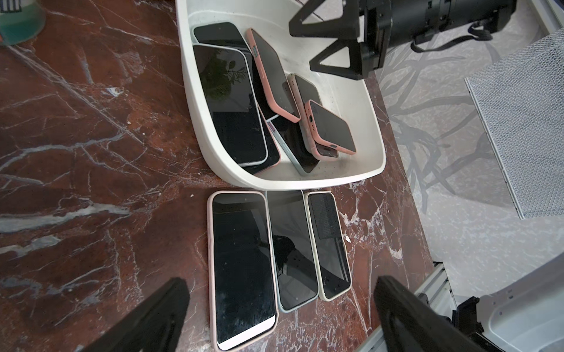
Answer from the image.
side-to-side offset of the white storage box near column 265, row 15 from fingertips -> 24mm left
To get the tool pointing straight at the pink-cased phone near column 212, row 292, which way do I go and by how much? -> 67mm left; 97mm down
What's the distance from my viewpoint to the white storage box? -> approximately 316mm
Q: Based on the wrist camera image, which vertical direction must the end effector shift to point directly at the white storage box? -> up
